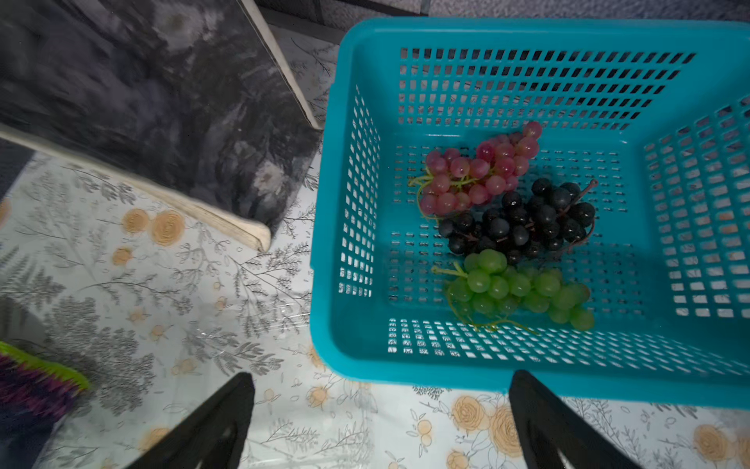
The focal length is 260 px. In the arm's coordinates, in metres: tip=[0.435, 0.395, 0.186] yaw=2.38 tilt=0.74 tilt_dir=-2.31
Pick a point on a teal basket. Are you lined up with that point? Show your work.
Teal basket: at (405, 366)
Going straight down, the gripper lands at: (382, 357)
Gap right in the image ≈ 0.014 m
Gap up in the image ≈ -0.005 m
Image right, in the arm's axes = (cos(yaw), sin(yaw)) = (cos(2.38), sin(2.38)) = (-0.724, 0.690)
Image up, in the arm's axes = (-sin(yaw), cos(yaw)) = (-0.690, -0.724)
Move = gap right × image right + gap up × image up = 0.014 × (-0.724, 0.690) + (-0.005) × (-0.690, -0.724) = (-0.007, 0.013) m
Goal = tip + move = (0.435, 0.395) + (-0.007, 0.013) = (0.428, 0.408) m
Distance to move = √((-0.007)² + 0.013²) = 0.015 m
Lined up (within 0.02 m)? 0.015 < 0.02, so yes
